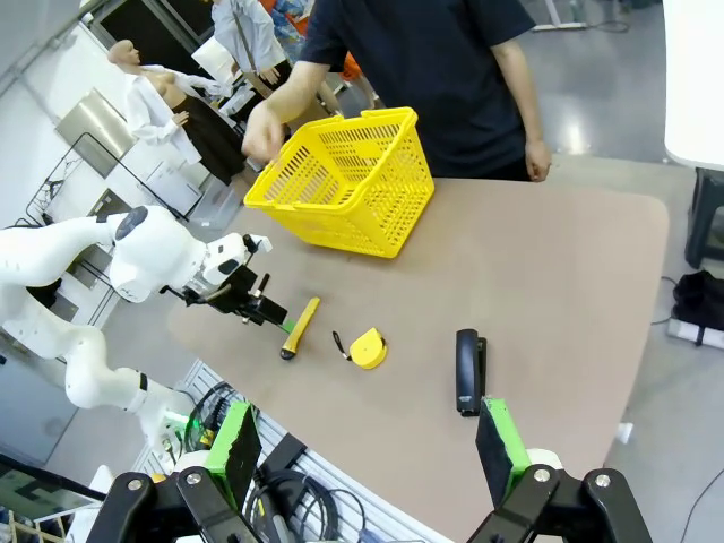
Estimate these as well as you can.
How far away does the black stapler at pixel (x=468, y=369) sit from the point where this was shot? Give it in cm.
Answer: 52.6
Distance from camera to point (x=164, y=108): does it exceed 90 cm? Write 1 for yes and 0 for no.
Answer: 1
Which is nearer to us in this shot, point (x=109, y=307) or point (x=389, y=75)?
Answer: point (x=389, y=75)
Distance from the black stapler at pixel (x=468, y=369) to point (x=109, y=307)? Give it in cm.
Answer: 467.6
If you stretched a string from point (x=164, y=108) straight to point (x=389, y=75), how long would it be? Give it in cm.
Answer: 178.4
